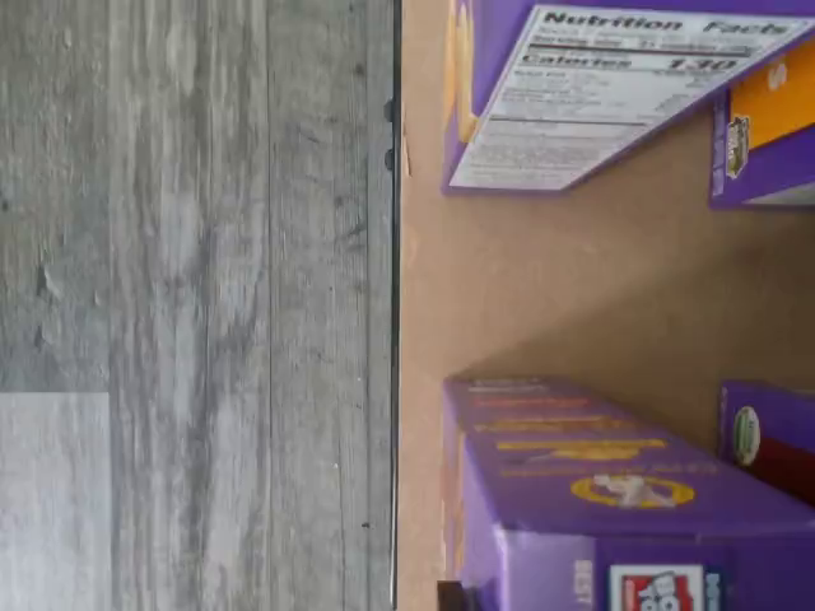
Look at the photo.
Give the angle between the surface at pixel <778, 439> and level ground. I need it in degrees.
84 deg.

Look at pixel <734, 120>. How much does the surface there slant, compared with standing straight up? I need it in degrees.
3 deg.

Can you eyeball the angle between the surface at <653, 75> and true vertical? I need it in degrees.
0 deg.

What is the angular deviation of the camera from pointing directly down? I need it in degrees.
2 deg.

